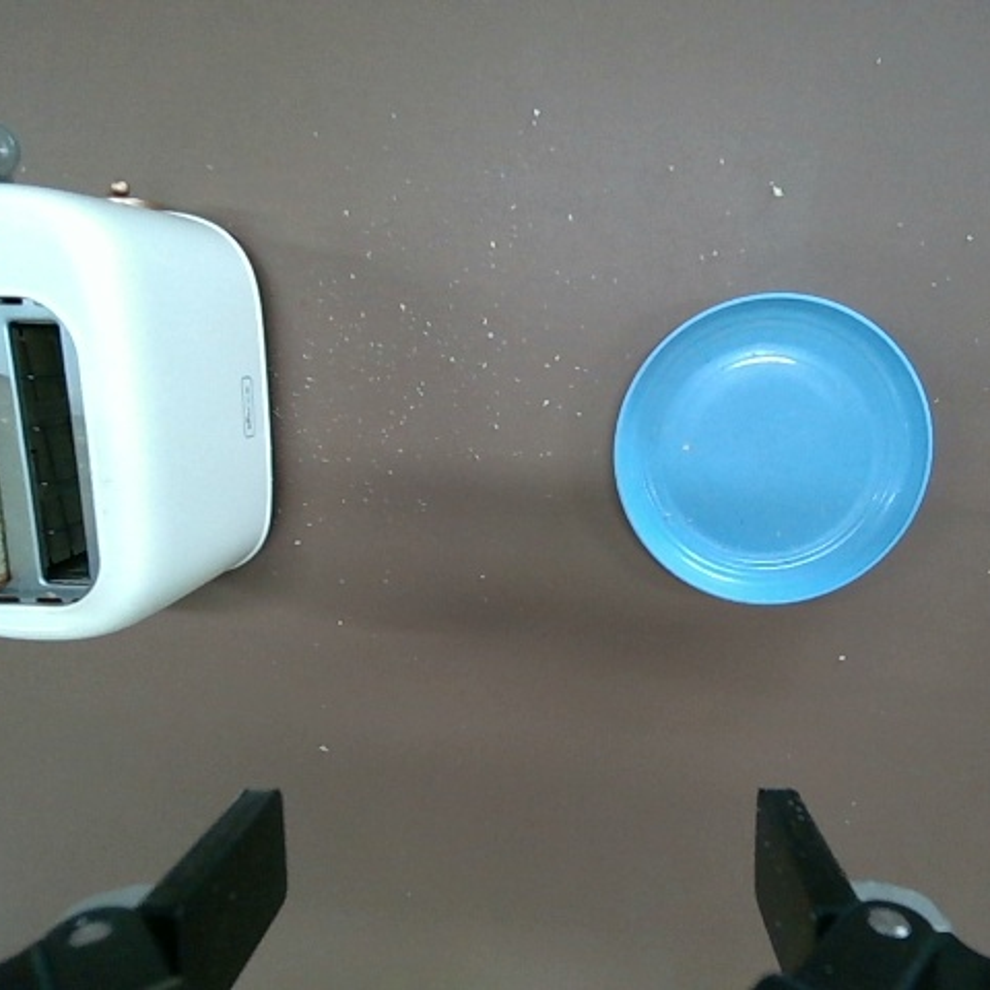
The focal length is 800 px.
Query: what's the in-plane offset to the toaster @ (106, 314) from the tool tip's line
[inches] Format: JSON Positive means right and up.
Result: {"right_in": -8.1, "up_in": 5.2}
Query: Tell me the sideways offset of the blue plate @ (776, 438) relative to the end effector. [inches] Format: JSON Use signs: + is right.
Result: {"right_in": 5.5}
Query: To have my jaws aim straight at the blue plate @ (776, 438), which way in my camera view: up or down? Format: JSON
Result: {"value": "up"}
Query: In the approach direction, what's the distance between the fingertips and the toaster @ (106, 314)? [inches] Format: JSON
Result: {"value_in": 8.4}
